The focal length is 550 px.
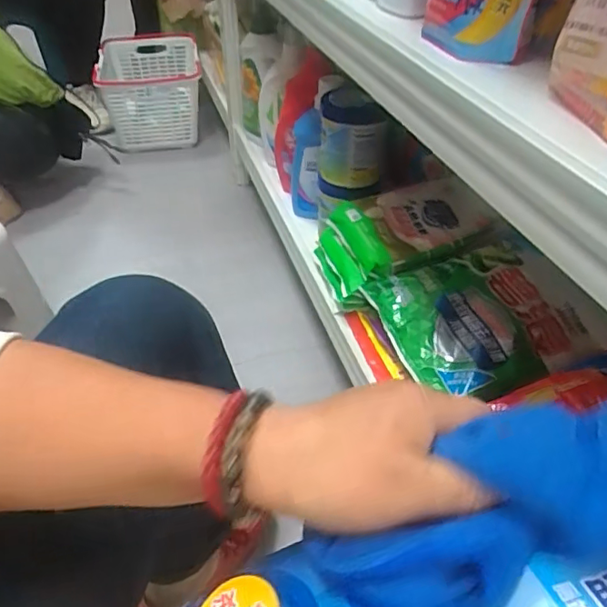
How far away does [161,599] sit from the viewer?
63.1 cm

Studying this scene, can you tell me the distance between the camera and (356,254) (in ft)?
2.785

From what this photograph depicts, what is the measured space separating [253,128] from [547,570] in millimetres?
1283

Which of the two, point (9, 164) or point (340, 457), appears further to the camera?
point (9, 164)

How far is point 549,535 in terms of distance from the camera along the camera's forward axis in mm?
227

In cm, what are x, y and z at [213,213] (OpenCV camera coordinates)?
(-24.3, -24.5, 149.0)

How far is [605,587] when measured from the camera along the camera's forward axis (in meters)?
0.213

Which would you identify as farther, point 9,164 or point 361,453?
point 9,164

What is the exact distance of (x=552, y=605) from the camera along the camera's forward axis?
0.215 meters

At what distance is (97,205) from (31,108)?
0.277 metres

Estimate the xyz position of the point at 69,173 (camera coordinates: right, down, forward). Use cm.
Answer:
(-70.8, -39.5, 166.1)

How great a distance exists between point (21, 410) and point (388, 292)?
1.996ft

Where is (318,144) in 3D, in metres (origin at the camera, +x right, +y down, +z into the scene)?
(0.027, -0.289, 1.002)

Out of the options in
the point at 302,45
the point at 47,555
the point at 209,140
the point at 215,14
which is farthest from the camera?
the point at 209,140

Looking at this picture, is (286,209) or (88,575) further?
(286,209)

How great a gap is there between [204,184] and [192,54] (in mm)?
537

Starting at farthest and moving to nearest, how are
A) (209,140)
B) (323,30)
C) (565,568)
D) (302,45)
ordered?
1. (209,140)
2. (302,45)
3. (323,30)
4. (565,568)

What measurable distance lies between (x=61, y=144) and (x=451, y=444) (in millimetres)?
1384

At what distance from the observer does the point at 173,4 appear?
176.8cm

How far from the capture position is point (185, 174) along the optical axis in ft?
5.224

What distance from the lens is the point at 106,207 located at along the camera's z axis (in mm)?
1476

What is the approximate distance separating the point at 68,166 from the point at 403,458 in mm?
1691

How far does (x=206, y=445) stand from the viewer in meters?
0.241
